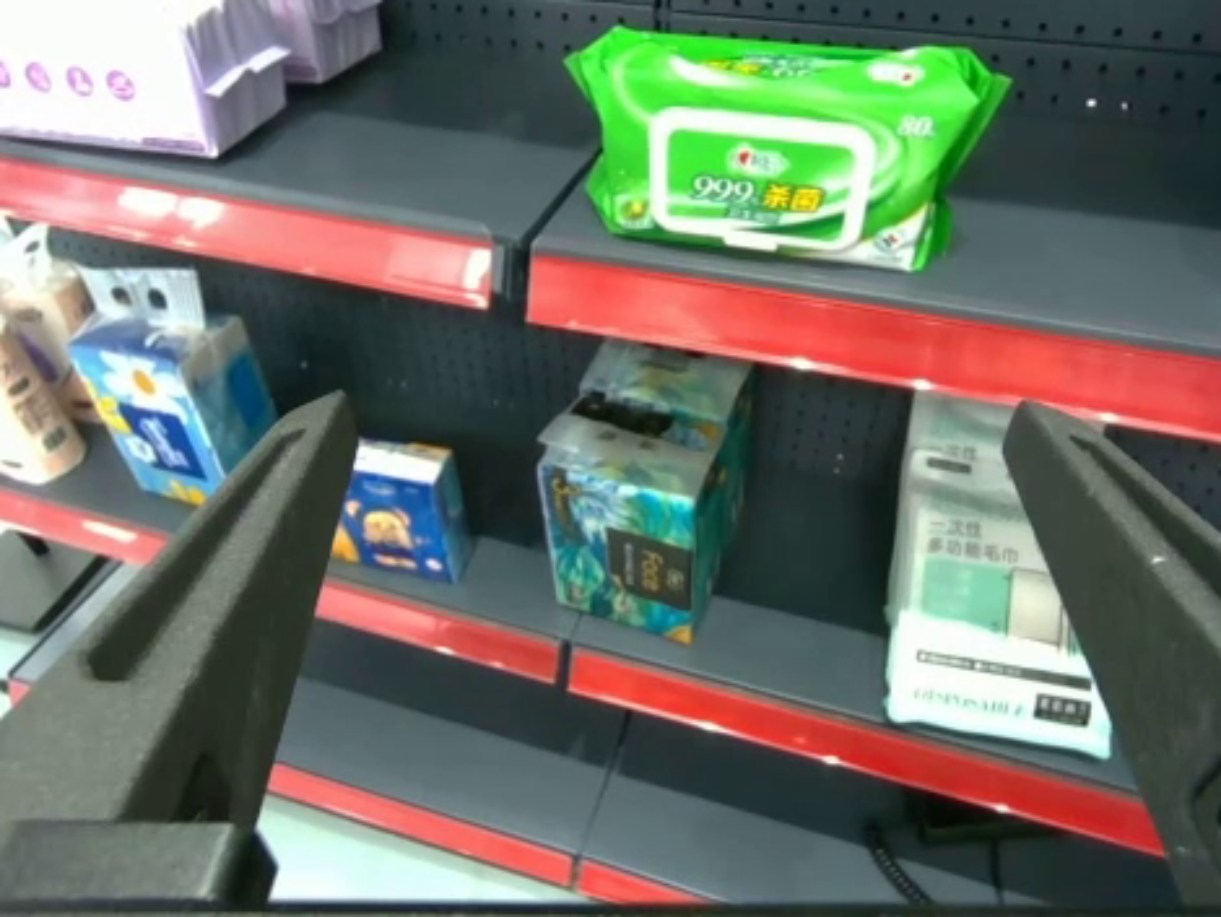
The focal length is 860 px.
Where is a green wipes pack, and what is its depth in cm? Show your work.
Position in the image: (783, 146)
Opposite edges: (604, 140), (962, 160)
Apparent span = √((962 - 604)² + (160 - 140)²) = 359 px
Physical span ≈ 18.2 cm
Depth = focal length · physical span / apparent span = 860 · 18.2 / 359 = 43.6 cm
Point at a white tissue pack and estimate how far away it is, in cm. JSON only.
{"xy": [118, 63], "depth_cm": 52.6}
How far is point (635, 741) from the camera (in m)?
1.06
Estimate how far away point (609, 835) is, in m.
0.98
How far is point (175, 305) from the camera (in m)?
0.76
